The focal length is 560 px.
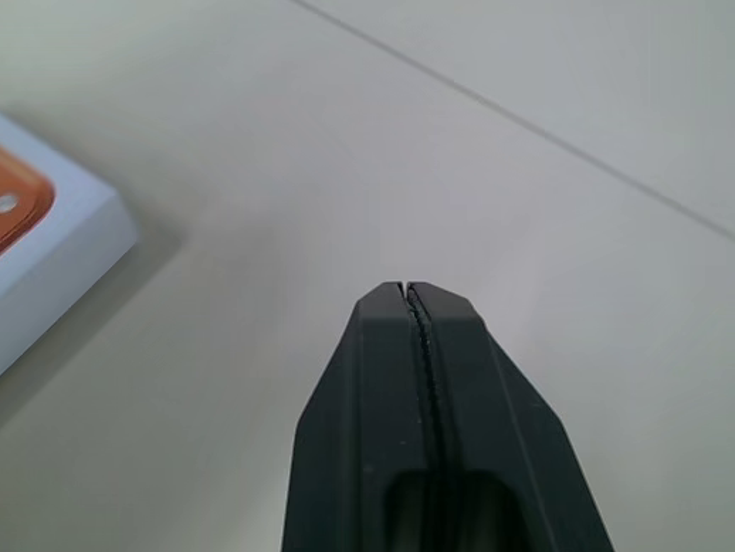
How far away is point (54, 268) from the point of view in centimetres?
15.9

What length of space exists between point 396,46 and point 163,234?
14.7 cm

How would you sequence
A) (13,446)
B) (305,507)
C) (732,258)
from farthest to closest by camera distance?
(732,258)
(13,446)
(305,507)

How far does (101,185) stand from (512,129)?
16.8 centimetres

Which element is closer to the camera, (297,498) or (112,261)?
(297,498)

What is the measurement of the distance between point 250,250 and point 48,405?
79 mm

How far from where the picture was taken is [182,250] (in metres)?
0.194

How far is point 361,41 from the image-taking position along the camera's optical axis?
265 millimetres

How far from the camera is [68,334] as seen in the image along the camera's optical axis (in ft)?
0.574

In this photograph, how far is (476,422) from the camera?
0.063 meters

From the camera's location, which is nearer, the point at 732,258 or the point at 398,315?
the point at 398,315

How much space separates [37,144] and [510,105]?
0.190m

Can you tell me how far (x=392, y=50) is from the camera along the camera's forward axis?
264 millimetres

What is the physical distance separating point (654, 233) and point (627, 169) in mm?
33

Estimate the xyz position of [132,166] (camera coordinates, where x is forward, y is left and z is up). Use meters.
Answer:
(0.211, 0.090, 0.042)

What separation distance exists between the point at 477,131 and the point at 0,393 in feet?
0.659

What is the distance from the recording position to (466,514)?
61 millimetres

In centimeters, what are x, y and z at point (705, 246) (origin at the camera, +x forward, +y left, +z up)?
(22.3, -13.4, 1.2)

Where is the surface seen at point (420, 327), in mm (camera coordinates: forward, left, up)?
(79, -7, -7)

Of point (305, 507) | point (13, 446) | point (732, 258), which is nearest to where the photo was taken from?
point (305, 507)

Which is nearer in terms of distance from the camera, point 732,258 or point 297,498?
point 297,498

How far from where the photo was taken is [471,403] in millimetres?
65

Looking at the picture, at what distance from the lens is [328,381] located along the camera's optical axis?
2.81 inches
